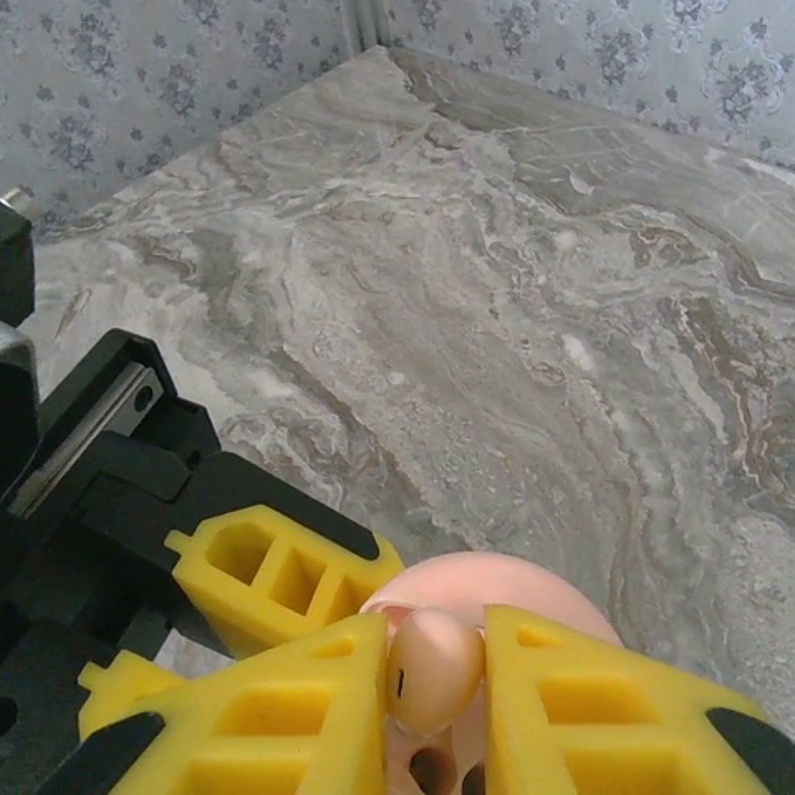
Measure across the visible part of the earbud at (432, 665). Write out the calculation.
Real span: about 1.6 cm
Edges: (402, 726), (456, 618)
Apparent span = sqrt((456 - 402)^2 + (726 - 618)^2) = 121 px
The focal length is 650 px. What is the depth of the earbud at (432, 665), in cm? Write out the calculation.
Depth = focal length * real span / apparent span = 650 * 1.6 / 121 = 8.6 cm
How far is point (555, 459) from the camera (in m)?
0.36
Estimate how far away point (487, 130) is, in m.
0.58
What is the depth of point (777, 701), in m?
0.27
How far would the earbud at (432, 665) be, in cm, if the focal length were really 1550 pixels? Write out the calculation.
Depth = focal length * real span / apparent span = 1550 * 1.6 / 121 = 20.5 cm
